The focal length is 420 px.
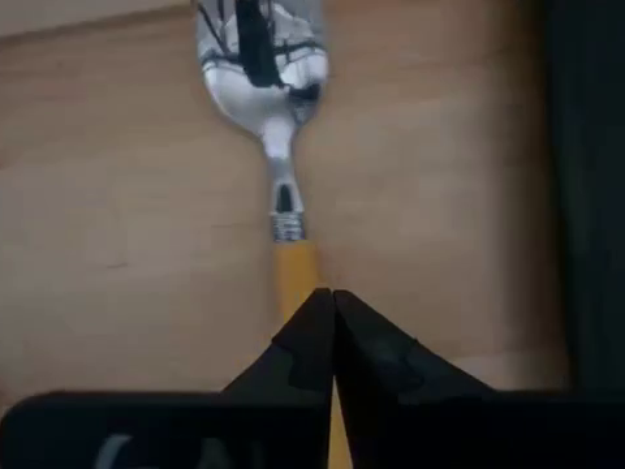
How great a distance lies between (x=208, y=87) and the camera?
0.459 ft

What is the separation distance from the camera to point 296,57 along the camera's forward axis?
0.455 ft

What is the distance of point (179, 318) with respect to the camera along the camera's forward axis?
6.14 inches

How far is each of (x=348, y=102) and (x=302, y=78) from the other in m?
0.019

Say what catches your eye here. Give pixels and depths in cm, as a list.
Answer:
- spoon (272, 123): 14.4 cm

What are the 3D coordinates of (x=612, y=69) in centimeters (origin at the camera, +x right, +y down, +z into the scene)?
(10.1, -5.6, 14.5)

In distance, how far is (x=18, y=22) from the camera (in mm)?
141

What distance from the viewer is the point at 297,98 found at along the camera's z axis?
0.466ft

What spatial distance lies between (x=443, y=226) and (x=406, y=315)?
36 millimetres

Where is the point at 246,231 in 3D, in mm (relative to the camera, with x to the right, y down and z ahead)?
(-24, -1, 153)

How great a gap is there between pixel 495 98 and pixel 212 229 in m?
0.110

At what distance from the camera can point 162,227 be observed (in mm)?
152

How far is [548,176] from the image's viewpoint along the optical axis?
152mm

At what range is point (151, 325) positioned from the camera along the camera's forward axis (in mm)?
156

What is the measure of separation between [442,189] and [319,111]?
0.170 ft
